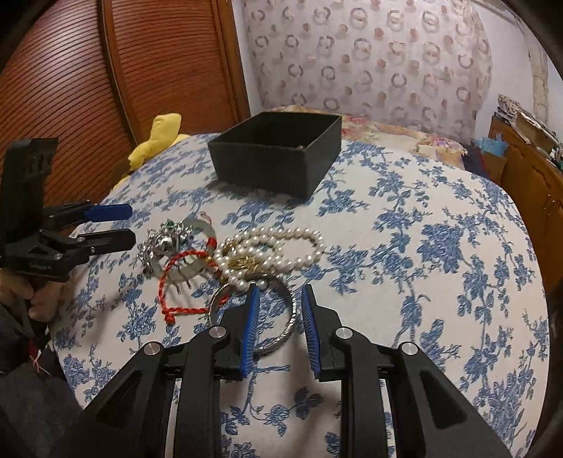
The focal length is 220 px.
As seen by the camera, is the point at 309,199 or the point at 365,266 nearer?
the point at 365,266

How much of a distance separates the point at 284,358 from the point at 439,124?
2.19m

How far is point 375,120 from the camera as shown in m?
1.68

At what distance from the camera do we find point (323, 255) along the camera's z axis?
0.17 metres

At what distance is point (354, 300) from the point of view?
0.14 metres

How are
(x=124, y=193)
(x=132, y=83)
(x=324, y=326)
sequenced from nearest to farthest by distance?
(x=324, y=326) < (x=124, y=193) < (x=132, y=83)

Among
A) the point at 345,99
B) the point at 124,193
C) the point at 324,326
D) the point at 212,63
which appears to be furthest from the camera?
the point at 345,99

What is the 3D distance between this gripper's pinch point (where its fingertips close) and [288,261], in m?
0.04

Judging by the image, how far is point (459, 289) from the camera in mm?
127

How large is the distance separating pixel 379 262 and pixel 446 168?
22.3 cm

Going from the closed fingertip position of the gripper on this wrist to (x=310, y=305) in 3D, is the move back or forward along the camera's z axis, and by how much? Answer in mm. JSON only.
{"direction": "back", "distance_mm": 29}

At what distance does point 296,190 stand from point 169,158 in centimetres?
30.7

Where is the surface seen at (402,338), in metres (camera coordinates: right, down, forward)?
(0.081, 0.066, 0.116)

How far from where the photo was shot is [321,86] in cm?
165.8

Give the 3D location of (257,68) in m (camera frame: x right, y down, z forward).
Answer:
(-0.237, -1.739, 1.724)

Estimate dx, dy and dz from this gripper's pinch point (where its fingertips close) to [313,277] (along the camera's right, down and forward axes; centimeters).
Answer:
(2.4, -0.7, 3.0)

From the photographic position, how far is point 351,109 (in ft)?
5.59

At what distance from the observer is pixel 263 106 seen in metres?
2.04

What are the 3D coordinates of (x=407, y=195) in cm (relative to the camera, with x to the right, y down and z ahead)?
(14.3, -4.8, 21.0)

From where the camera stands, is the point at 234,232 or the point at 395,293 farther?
the point at 234,232

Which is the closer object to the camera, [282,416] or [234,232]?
[282,416]

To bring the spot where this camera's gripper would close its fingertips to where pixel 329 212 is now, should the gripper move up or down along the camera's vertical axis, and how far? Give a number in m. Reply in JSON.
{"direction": "up", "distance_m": 0.061}

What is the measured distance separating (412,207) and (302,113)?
0.634 feet

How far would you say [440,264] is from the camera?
147 millimetres

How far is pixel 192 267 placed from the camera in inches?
7.01

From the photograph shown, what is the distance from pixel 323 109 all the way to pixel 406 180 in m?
2.01

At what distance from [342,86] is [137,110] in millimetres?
1711
